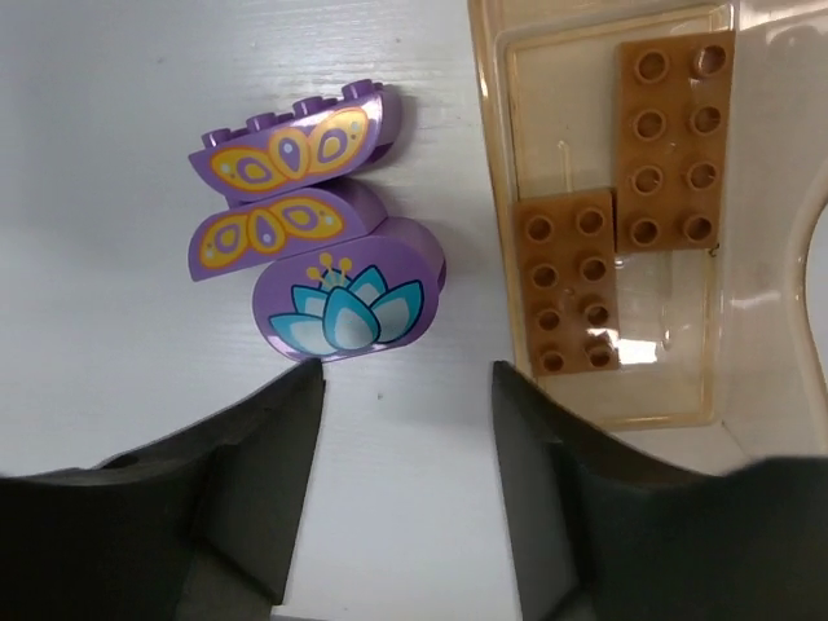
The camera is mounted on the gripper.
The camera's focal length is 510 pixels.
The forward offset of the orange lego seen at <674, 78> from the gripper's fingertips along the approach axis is 62 mm.
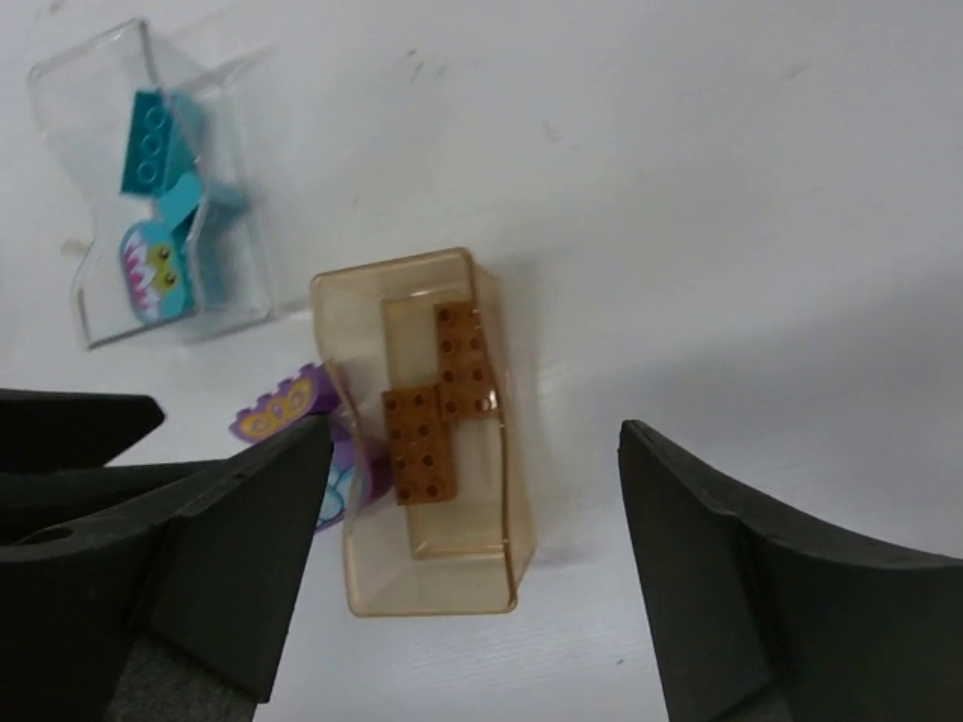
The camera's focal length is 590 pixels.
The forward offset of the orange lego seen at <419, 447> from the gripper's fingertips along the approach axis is 84 mm.
